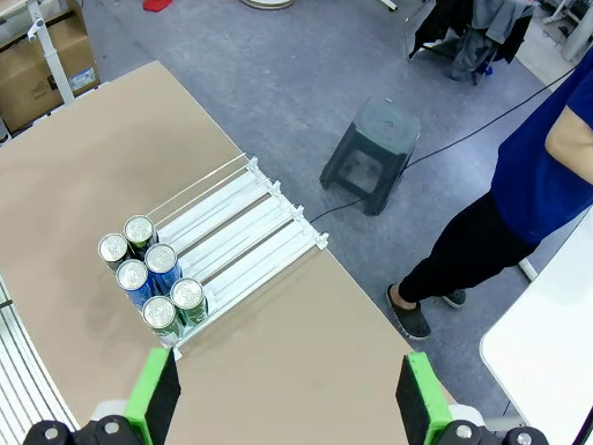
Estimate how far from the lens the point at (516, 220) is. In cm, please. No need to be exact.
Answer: 95
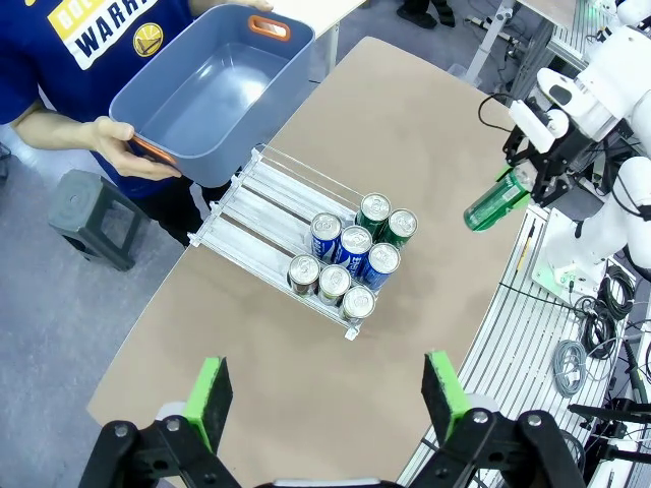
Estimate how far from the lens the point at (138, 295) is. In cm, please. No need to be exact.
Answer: 157
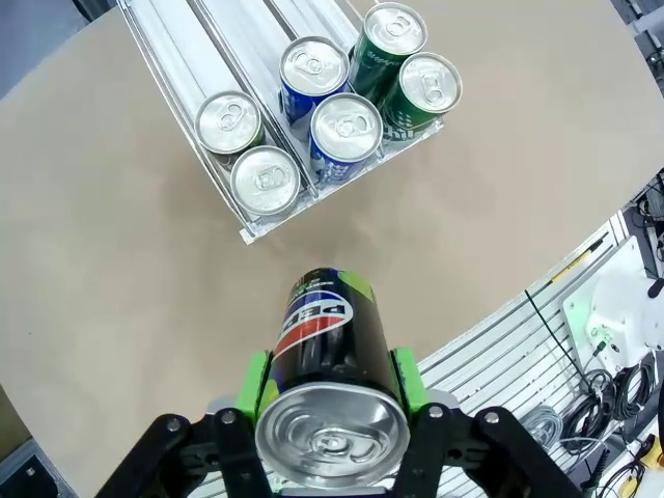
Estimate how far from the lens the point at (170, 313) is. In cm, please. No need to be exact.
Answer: 38
